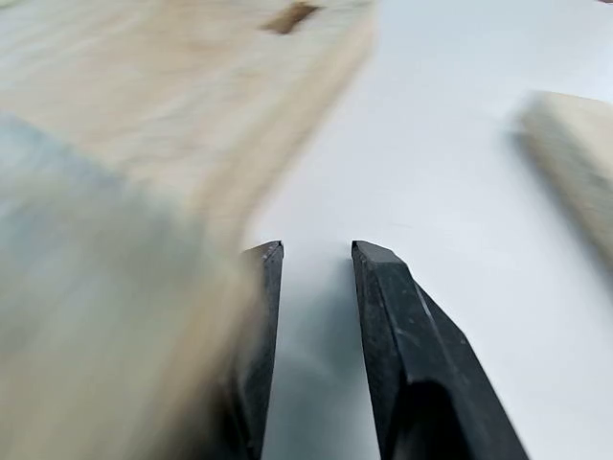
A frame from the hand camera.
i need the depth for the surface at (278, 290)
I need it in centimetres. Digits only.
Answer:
8.0
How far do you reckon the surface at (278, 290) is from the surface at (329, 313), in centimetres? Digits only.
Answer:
2.2
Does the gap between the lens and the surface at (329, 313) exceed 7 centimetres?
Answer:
Yes
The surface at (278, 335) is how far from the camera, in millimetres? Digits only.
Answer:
88
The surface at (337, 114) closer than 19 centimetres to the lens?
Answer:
Yes
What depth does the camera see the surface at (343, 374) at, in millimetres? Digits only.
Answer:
82
